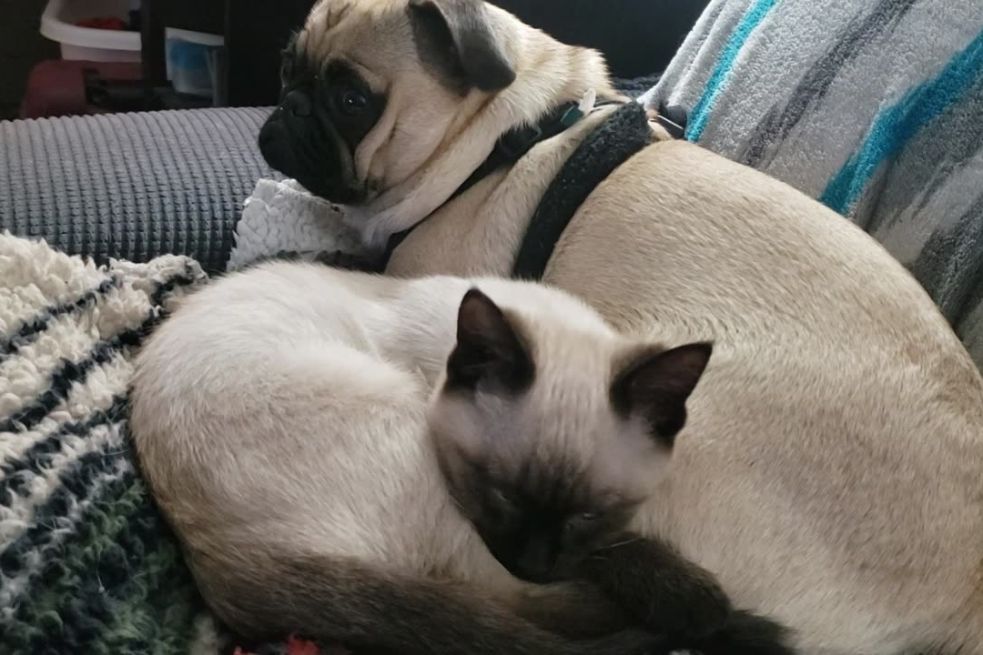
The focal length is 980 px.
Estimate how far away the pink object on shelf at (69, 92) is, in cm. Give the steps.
Edge pixels: (25, 88), (138, 81)
Actual size: about 11.4 cm
Size in the image = sqrt((138 - 25)^2 + (88 - 81)^2) = 113 px
Depth = focal length * actual size / size in the image = 980 * 11.4 / 113 = 98.9 cm
